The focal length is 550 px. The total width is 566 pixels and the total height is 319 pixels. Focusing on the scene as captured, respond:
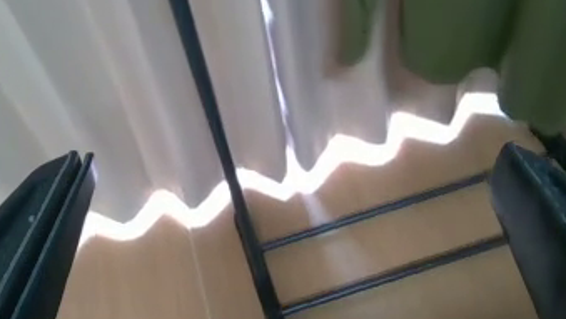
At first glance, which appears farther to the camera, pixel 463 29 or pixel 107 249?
pixel 107 249

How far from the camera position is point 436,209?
4.003ft

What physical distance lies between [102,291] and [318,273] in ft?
1.60

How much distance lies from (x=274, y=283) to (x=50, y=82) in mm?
599

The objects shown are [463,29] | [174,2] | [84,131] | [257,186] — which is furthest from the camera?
[257,186]

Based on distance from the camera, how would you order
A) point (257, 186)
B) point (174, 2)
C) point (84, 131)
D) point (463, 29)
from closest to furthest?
point (174, 2) → point (463, 29) → point (84, 131) → point (257, 186)

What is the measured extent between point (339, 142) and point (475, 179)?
0.31 metres

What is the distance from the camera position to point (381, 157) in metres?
1.32

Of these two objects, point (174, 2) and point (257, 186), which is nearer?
point (174, 2)

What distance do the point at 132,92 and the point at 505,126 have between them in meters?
0.86

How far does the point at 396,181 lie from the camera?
1.27 meters

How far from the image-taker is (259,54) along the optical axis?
39.75 inches

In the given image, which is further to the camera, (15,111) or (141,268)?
(141,268)

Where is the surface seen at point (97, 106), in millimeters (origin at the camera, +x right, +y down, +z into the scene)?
(-353, -101, 1019)

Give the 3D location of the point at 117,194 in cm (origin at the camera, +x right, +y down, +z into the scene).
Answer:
(-37.5, 7.9, 120.7)

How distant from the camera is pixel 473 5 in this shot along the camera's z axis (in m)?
0.77

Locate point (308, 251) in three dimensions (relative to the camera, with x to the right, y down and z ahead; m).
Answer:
(0.052, 0.202, 1.196)

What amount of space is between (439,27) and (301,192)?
57.7 centimetres

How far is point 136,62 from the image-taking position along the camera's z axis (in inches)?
37.28

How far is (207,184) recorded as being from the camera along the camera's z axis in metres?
1.26

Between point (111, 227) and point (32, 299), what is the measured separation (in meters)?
1.23

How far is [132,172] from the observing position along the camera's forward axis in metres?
1.19

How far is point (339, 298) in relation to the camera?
1119mm
